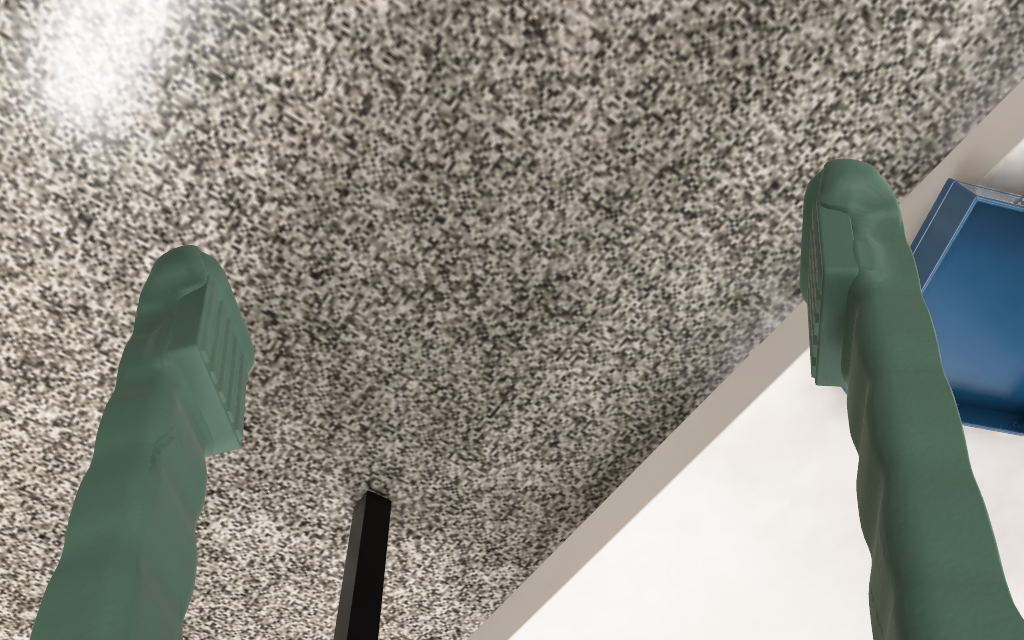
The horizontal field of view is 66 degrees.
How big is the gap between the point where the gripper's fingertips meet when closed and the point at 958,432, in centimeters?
10.0

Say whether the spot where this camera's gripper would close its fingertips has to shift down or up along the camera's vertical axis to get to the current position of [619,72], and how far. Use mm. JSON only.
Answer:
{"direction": "up", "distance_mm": 382}

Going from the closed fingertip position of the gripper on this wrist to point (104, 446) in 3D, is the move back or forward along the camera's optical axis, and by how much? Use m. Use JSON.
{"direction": "back", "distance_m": 0.053}

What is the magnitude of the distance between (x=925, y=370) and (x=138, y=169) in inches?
53.94

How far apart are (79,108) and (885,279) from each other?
1.359 metres

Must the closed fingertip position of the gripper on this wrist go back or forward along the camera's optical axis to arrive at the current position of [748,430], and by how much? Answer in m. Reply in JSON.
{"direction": "forward", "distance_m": 0.489}

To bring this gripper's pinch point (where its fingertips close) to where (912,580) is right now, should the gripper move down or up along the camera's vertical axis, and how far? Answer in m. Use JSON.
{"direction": "down", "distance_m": 0.039}

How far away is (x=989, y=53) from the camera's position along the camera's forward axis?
1.268 metres

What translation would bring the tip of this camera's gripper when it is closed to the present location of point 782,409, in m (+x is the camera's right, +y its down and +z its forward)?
(0.227, 0.087, 0.479)

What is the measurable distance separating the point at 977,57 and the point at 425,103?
89.7 cm

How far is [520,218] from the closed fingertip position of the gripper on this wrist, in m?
1.200

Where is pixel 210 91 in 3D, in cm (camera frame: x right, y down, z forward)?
(-47.1, -35.7, 122.3)

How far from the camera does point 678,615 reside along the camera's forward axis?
0.783 m

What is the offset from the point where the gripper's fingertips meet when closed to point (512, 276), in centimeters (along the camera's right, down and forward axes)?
(0.1, -6.7, 124.6)

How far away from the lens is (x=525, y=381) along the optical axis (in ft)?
5.067

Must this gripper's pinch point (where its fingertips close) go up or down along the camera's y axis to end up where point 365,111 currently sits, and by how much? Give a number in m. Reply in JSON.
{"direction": "up", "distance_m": 0.322}

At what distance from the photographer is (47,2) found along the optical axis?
3.752ft

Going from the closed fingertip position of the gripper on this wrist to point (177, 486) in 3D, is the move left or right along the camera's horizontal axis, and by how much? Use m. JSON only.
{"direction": "left", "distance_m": 0.055}

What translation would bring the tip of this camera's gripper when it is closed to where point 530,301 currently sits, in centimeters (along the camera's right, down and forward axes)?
(3.4, -2.2, 127.5)

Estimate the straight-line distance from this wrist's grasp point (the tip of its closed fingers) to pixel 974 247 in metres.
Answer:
0.529
